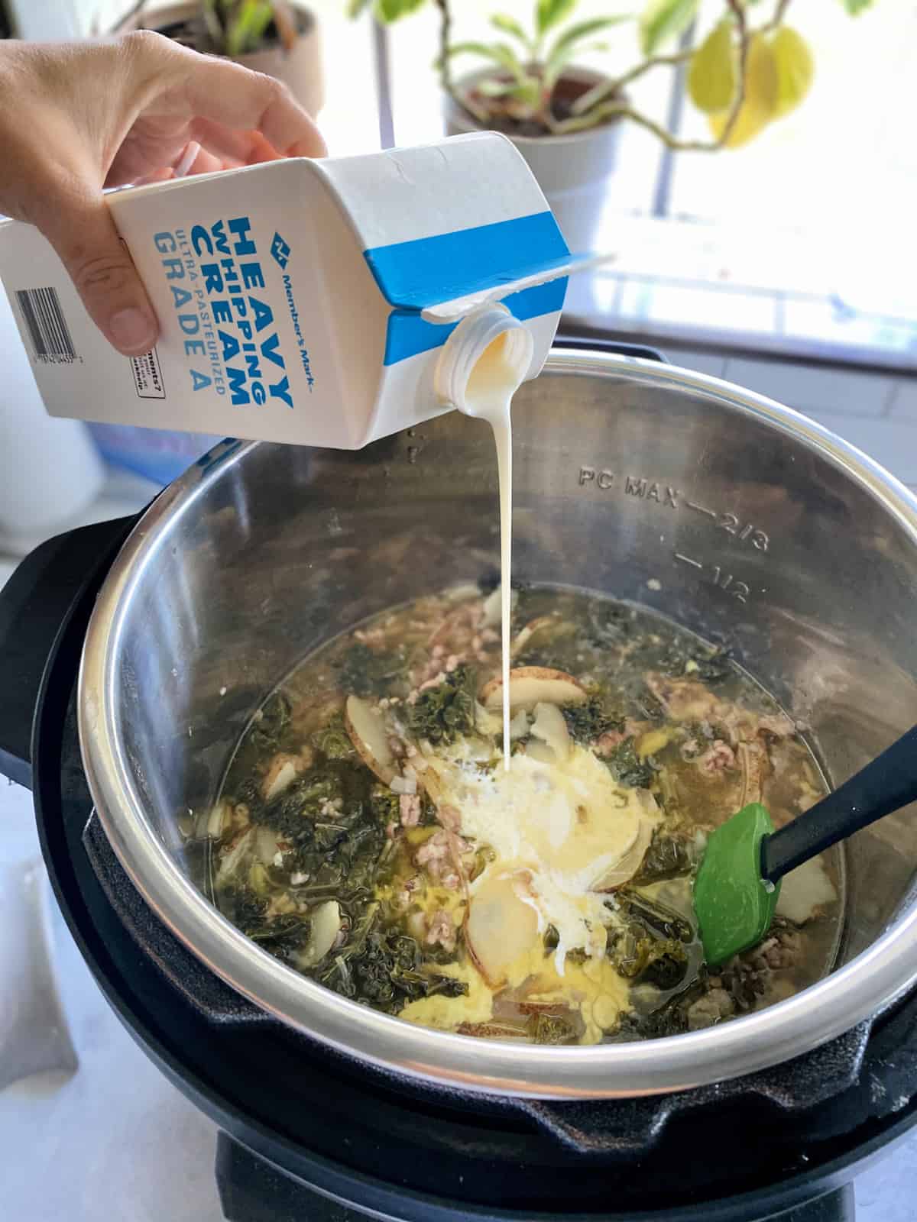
Camera-to-soup in pot range (mm)? 431
Tell me the distance between the point at (429,853) and the sliced potato at (499,929). Measure in mm. 38
How far back from the lens is the point at (53,205) (mm)? 345
How much is the distance from the soup in pot at (513,836) to the point at (224,817) (mm)? 102
Any idea how far the point at (53,205) is from the point at (859,528) (mm)? 267
The point at (429,853) — depth (mm)? 426
What's the distance to the sliced potato at (499,929) from the camera position (mm)? 403
Estimate the distance between the camera and the point at (224,817). Measure in mm. 448
